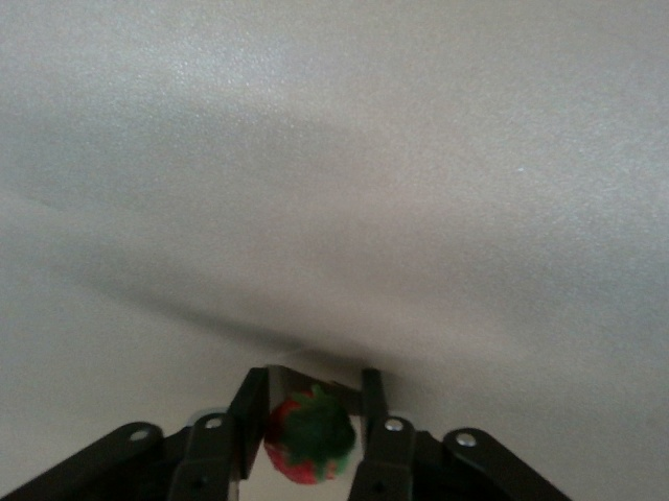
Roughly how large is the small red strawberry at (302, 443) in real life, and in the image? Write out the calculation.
Real size ≈ 3.1 cm
Endpoints: (275, 466), (345, 410)
Size in the image = sqrt((345 - 275)^2 + (466 - 410)^2) = 90 px
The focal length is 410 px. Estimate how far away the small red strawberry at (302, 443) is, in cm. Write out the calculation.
Depth = focal length * real size / size in the image = 410 * 3.1 / 90 = 14.1 cm
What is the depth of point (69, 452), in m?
0.179
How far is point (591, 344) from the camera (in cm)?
13.9
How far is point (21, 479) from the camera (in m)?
0.185
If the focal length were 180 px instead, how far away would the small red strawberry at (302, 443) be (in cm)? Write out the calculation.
Depth = focal length * real size / size in the image = 180 * 3.1 / 90 = 6.2 cm
